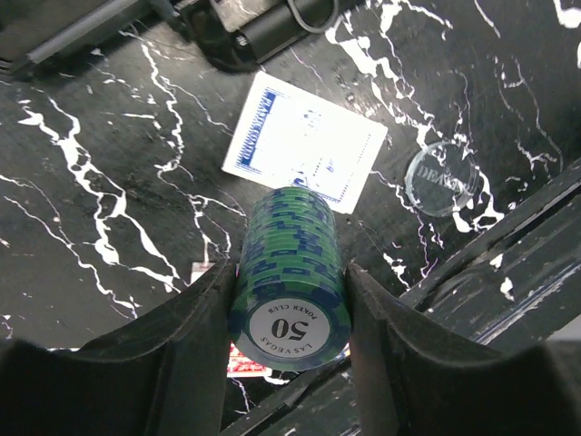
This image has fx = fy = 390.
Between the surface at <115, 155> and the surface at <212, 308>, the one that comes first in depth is the surface at <212, 308>.
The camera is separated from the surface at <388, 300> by 0.102m.
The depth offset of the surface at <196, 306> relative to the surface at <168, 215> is -0.177m.
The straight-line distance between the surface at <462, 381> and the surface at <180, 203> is 0.249m.
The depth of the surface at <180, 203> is 0.273m.
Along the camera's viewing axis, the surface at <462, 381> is 0.045m out.
